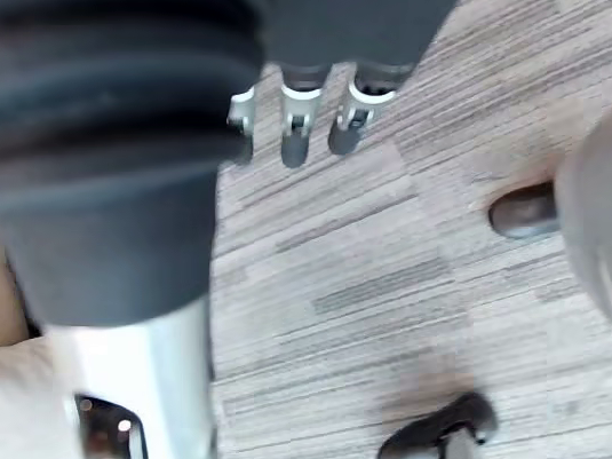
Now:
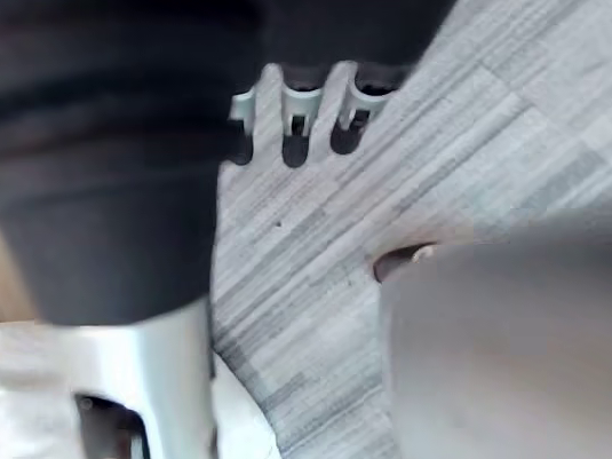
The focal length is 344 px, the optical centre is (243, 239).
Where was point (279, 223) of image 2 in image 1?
hidden
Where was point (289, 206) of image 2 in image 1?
hidden
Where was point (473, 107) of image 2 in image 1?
[319, 210]
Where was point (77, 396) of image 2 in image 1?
on the gripper
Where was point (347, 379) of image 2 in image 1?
hidden
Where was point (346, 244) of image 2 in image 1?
hidden
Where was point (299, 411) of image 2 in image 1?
hidden
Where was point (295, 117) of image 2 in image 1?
on the gripper
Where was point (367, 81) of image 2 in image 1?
on the gripper
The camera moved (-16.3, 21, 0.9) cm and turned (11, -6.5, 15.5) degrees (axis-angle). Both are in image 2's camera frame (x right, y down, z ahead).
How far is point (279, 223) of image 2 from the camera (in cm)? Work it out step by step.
Same point in image 1: hidden, so can't triangulate
Depth ≈ 60.2 cm
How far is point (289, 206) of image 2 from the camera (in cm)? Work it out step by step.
Same point in image 1: hidden, so can't triangulate
Depth ≈ 59.8 cm
